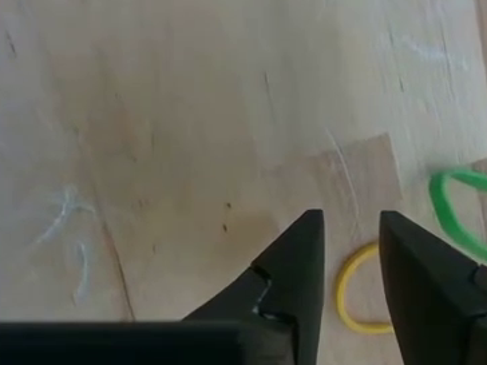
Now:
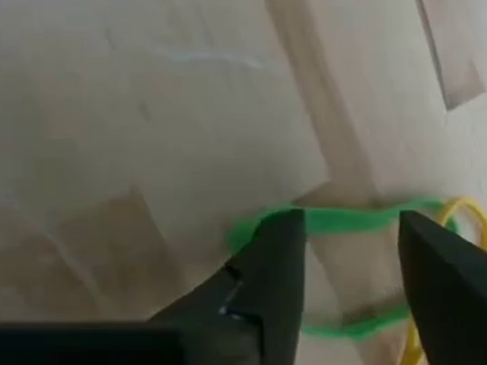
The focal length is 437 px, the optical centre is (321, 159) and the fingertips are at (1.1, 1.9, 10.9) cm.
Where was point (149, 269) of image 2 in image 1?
[385, 190]
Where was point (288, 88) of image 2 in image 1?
[482, 87]
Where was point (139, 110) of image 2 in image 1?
[398, 84]
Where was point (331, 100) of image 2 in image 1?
out of view
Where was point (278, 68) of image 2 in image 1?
[478, 73]
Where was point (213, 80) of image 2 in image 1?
[440, 74]
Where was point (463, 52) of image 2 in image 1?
out of view
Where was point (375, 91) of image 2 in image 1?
out of view
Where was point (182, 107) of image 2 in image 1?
[421, 87]
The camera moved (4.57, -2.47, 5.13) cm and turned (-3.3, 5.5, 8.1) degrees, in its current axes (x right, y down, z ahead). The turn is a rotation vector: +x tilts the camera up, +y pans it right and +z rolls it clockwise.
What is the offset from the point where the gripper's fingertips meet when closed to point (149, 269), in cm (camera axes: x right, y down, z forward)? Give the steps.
Same point in image 1: (385, 190)
Lens distortion: small
Without the rotation = (385, 190) rotated by (3.3, -5.5, -8.1) degrees = (345, 158)
Shift in x = 345 - 149 = 196 px
Pixels from centre = 345 - 321 = 24 px
Depth = (focal length * move right - pixels from centre * move ahead) / shift = (437 * 4.57 - 24 * 5.13) / 196 = (1997.09 - 123.12) / 196 = 1873.97 / 196 = 9.6 cm
Right of the camera = (x - centre x) * depth / focal length = (149 - 321) * 9.6 / 437 = -3.8 cm
Down from the camera = (y - centre y) * depth / focal length = (269 - 159) * 9.6 / 437 = 2.4 cm
Offset = (right, down, depth) - fingertips = (-3.8, 2.4, 9.6) - (1.1, 1.9, 10.9) = (-4.9, 0.5, -1.3) cm
If I closed now, would that point be between the fingertips? maybe
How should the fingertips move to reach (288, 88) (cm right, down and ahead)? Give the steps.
Same point in image 1: (482, 87)
Lens distortion: small
Without the rotation = (482, 87) rotated by (3.3, -5.5, -8.1) degrees = (424, 45)
Shift in x = 424 - 288 = 136 px
Pixels from centre = 424 - 321 = 103 px
Depth = (focal length * move right - pixels from centre * move ahead) / shift = (437 * 4.57 - 103 * 5.13) / 136 = (1997.09 - 528.39) / 136 = 1468.7 / 136 = 10.8 cm
Right of the camera = (x - centre x) * depth / focal length = (288 - 321) * 10.8 / 437 = -0.8 cm
Down from the camera = (y - centre y) * depth / focal length = (88 - 159) * 10.8 / 437 = -1.8 cm
Offset = (right, down, depth) - fingertips = (-0.8, -1.8, 10.8) - (1.1, 1.9, 10.9) = (-1.9, -3.7, -0.1) cm
If I closed now, would that point be between the fingertips? no
